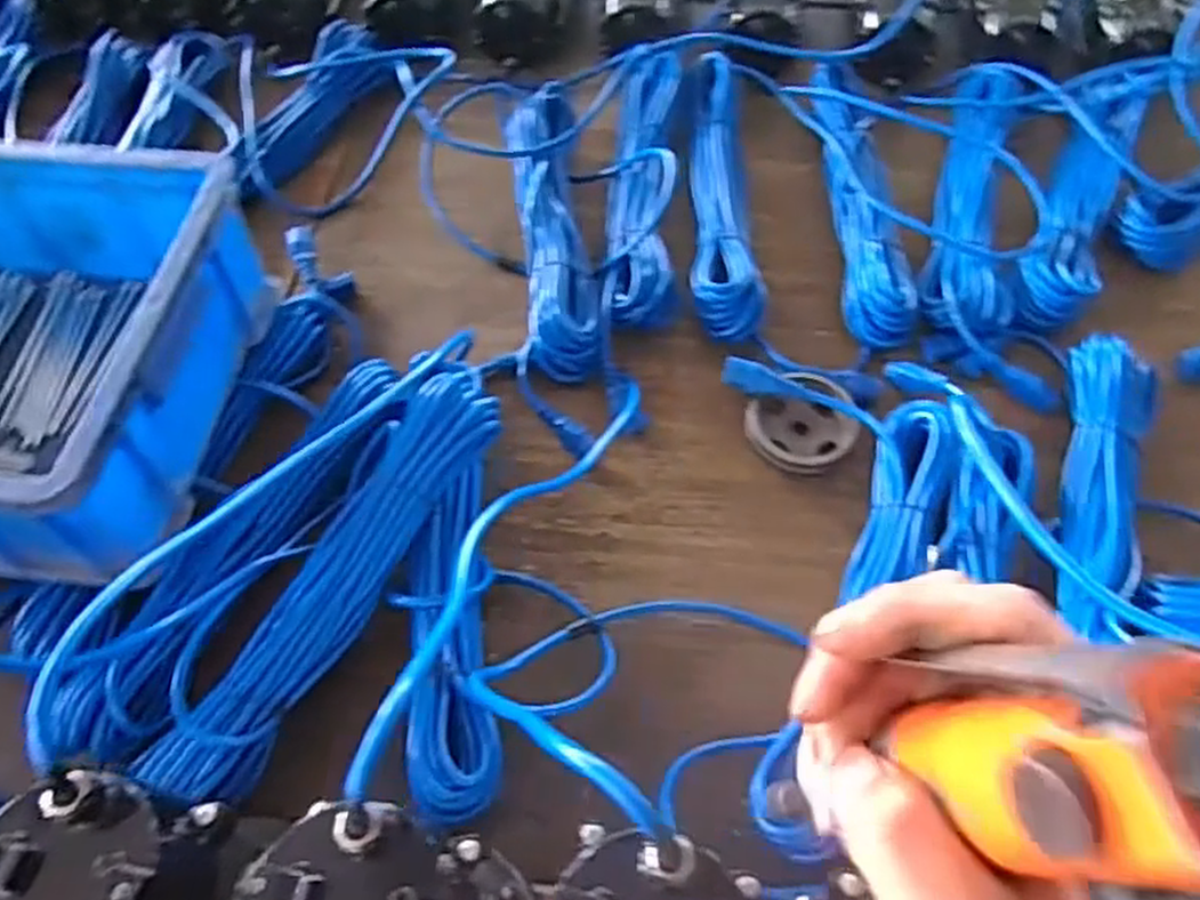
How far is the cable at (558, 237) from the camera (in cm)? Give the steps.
Endpoints: (537, 92), (571, 384)
True size ≈ 28.2 cm
Size in pixels = √((571 − 537)² + (384 − 92)²) = 294 px
Focal length ≈ 890 px
Depth = focal length × true size ÷ size in pixels = 890 × 28.2 ÷ 294 = 85.4 cm
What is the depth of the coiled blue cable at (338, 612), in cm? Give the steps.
Endpoints: (487, 393), (171, 800)
True size ≈ 36.6 cm
Size in pixels = √((487 − 171)² + (800 − 393)²) = 515 px
Depth = focal length × true size ÷ size in pixels = 890 × 36.6 ÷ 515 = 63.3 cm
